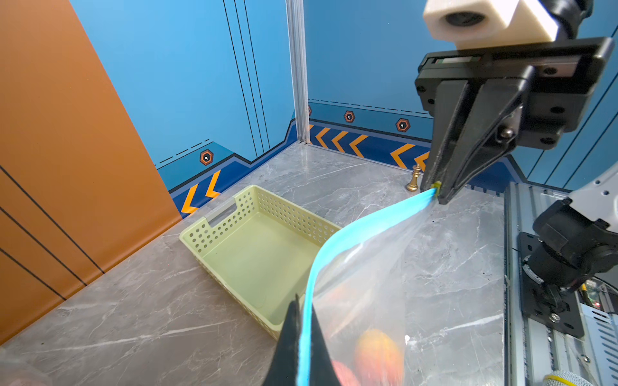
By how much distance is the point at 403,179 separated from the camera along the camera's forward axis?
68.0cm

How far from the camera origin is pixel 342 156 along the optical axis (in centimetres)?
81.8

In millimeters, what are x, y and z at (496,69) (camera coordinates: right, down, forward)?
(131, -76, 146)

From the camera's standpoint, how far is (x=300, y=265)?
1.534 ft

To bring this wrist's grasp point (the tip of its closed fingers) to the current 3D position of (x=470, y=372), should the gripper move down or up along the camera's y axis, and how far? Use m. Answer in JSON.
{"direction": "down", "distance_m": 0.199}

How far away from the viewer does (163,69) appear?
0.504 metres

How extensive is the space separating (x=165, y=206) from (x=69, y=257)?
0.202m

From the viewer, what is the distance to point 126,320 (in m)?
0.407

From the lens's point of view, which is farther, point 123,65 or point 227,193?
point 227,193

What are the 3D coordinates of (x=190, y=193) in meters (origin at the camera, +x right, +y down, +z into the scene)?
(-0.335, 0.011, 0.645)

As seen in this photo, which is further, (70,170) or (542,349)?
(70,170)

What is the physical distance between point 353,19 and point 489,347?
0.806 m

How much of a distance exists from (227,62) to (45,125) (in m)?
0.416

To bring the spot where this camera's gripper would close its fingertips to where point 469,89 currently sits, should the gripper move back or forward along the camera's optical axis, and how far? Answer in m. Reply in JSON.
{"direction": "forward", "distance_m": 0.064}

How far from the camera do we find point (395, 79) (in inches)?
26.85

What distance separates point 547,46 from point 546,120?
0.050 meters

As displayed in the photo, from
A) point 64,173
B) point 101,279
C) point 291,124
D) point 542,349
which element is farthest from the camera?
point 291,124

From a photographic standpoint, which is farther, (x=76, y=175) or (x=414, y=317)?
(x=76, y=175)

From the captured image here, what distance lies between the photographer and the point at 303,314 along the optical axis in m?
0.083

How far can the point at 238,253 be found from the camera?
502 millimetres

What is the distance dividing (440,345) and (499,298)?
0.495 feet

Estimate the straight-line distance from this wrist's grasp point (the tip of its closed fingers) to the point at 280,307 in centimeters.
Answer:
34.4

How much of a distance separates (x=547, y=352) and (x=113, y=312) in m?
0.742

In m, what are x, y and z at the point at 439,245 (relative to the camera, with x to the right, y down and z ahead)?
(0.304, 0.117, 0.482)

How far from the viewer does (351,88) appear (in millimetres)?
779

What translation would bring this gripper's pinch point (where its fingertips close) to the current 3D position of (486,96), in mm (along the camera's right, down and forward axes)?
(123, -109, 49)

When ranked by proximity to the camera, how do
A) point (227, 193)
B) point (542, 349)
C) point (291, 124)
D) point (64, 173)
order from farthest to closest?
point (291, 124) > point (227, 193) > point (64, 173) > point (542, 349)
